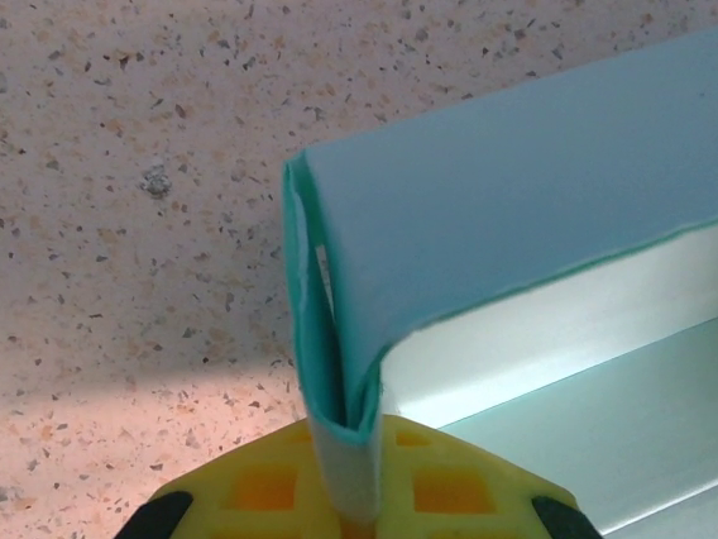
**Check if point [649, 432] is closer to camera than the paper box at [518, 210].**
Nope.

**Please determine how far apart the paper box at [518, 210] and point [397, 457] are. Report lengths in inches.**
The distance is about 1.7 inches.

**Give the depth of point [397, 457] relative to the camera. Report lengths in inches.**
Roughly 2.9 inches from the viewpoint.

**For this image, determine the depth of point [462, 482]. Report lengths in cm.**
About 7.0 centimetres from the camera.

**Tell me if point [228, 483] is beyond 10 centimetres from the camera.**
Nope.

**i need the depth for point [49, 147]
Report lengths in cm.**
Somewhere near 12.4 centimetres.

